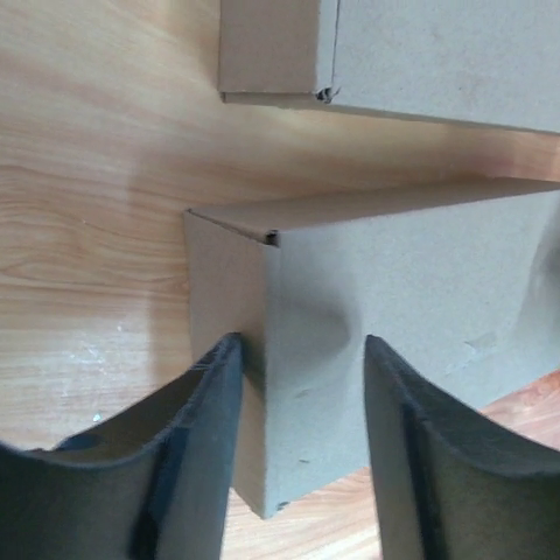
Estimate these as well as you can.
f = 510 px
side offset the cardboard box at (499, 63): right 6.2 cm
